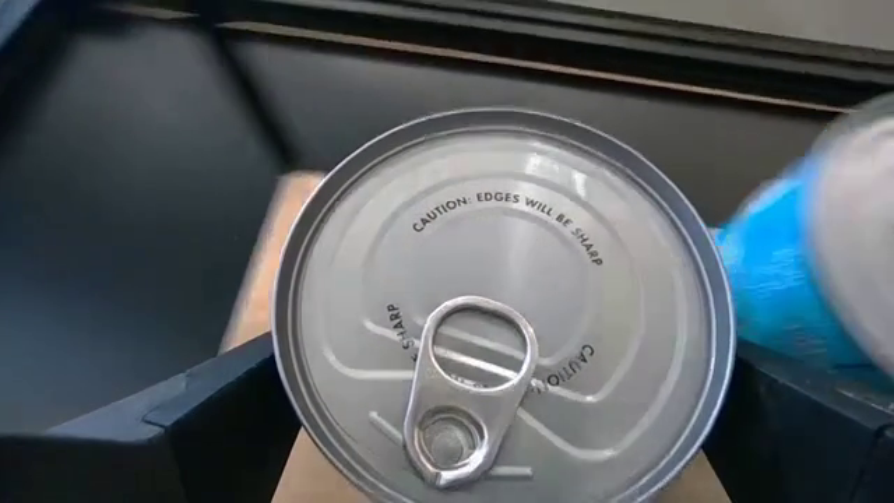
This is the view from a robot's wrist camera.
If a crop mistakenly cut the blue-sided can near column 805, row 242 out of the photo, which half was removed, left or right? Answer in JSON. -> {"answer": "right"}
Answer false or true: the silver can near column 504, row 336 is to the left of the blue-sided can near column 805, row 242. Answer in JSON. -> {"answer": "true"}
